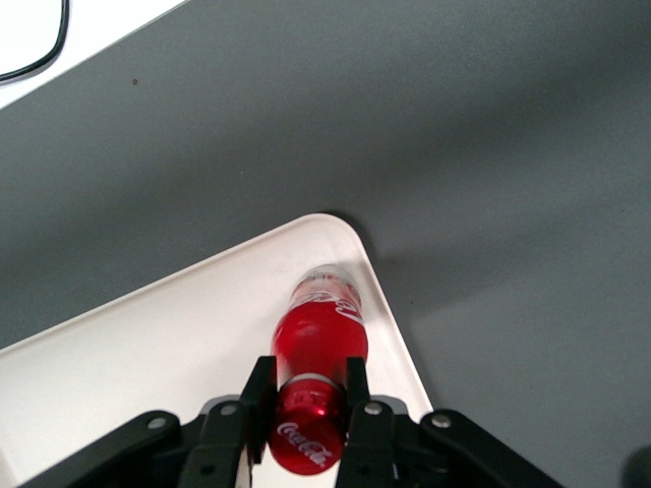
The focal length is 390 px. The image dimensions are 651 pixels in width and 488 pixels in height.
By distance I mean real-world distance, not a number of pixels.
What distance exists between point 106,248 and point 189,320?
0.292 ft

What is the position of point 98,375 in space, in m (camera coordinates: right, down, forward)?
(-0.193, 0.109, 0.323)

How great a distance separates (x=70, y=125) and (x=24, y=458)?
285mm

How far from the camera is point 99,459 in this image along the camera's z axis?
3.56 inches

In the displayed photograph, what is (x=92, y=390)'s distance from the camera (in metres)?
0.325

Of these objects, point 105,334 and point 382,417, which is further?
point 105,334

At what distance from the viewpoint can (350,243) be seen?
0.992ft

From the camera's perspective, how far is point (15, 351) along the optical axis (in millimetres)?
325

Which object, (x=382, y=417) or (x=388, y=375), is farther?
(x=388, y=375)

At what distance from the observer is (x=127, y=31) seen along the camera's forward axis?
0.972 ft

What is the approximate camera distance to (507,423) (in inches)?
12.38

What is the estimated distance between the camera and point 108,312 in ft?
1.042

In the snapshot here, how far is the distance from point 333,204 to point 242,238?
0.249 feet

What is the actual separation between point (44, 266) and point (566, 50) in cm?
43.8

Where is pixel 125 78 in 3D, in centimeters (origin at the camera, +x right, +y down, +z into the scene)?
(-15.8, -12.8, 30.0)

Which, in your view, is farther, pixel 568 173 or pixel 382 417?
pixel 568 173

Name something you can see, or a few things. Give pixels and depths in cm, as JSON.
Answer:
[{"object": "coke bottle", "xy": [316, 352], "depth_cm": 16.5}, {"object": "cream-white tray", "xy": [153, 337], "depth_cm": 31.8}]

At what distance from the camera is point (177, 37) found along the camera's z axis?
29.5 centimetres
